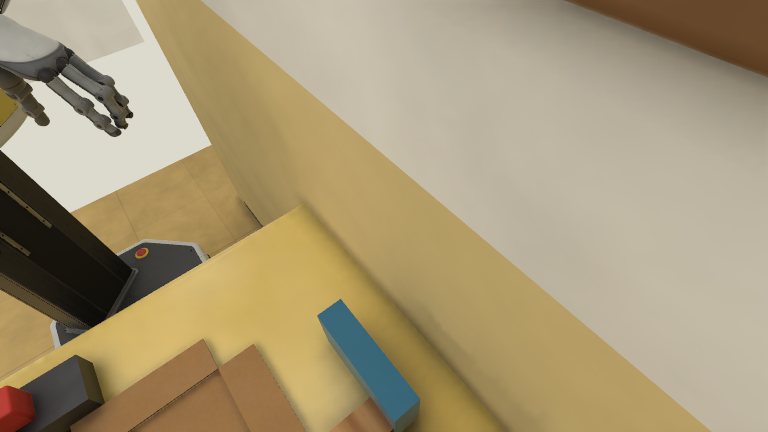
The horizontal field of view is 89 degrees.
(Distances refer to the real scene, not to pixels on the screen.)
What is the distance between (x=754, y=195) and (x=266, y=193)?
1.126 metres

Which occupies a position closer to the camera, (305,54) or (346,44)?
(346,44)

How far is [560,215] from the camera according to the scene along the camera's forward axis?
9.26 inches

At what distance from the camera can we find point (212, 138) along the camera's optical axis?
1.553m

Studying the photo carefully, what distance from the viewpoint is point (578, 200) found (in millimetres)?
218

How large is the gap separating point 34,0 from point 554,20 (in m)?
3.527

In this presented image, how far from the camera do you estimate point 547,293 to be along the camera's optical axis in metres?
0.288

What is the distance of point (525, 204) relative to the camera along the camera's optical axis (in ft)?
0.838

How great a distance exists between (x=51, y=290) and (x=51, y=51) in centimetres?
92.0

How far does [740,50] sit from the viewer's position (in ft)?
0.343

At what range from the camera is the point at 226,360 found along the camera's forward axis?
24.07 inches

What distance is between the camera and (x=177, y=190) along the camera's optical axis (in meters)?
2.033

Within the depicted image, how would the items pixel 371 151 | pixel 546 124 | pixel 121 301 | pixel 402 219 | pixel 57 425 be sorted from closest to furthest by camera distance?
pixel 546 124 < pixel 371 151 < pixel 402 219 < pixel 57 425 < pixel 121 301

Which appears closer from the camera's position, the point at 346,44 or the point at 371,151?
the point at 346,44

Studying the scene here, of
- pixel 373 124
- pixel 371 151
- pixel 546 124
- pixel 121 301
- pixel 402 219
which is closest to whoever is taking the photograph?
pixel 546 124

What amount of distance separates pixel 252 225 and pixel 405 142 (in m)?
1.661

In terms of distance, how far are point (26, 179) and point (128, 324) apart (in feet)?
2.235

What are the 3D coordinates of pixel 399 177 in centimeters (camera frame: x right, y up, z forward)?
(1.5, 3.8, 38.4)

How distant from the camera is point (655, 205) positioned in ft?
0.598

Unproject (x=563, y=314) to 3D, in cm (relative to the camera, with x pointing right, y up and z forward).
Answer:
(13.1, -7.2, 28.6)

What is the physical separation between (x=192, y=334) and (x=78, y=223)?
833 millimetres

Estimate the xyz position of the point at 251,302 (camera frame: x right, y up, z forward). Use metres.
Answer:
(-0.227, -0.148, 0.670)

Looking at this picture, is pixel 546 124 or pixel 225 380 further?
pixel 225 380
